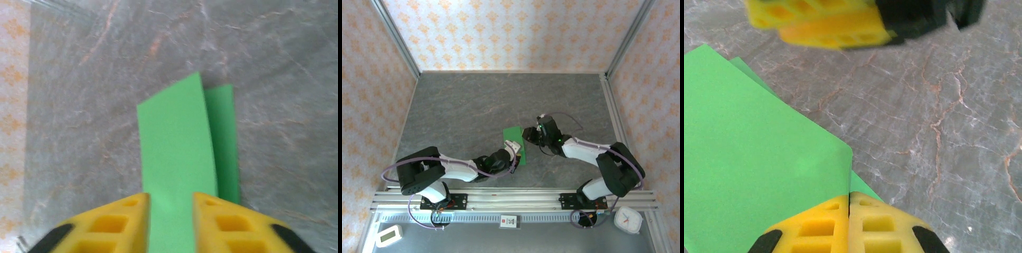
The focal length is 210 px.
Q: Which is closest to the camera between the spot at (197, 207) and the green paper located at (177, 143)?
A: the spot at (197, 207)
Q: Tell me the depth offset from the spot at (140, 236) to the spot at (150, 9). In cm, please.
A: 14.4 cm
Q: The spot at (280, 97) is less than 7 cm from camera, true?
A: no
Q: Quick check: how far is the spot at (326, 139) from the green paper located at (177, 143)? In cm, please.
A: 10.3 cm
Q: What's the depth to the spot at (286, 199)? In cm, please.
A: 12.2 cm
